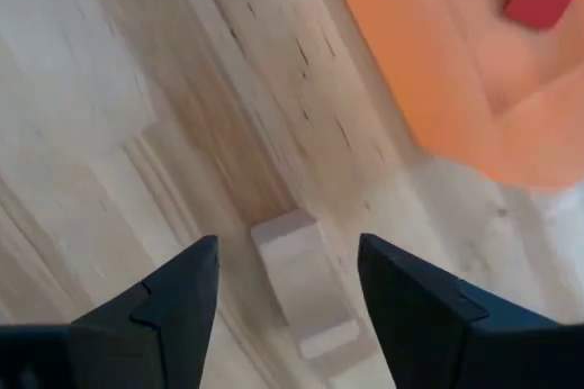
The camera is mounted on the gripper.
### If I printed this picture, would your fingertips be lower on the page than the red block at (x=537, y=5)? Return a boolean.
true

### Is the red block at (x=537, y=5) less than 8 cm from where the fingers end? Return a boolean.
false

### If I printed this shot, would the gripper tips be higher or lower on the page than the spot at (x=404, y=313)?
higher

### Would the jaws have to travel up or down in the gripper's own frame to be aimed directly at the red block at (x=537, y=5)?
up

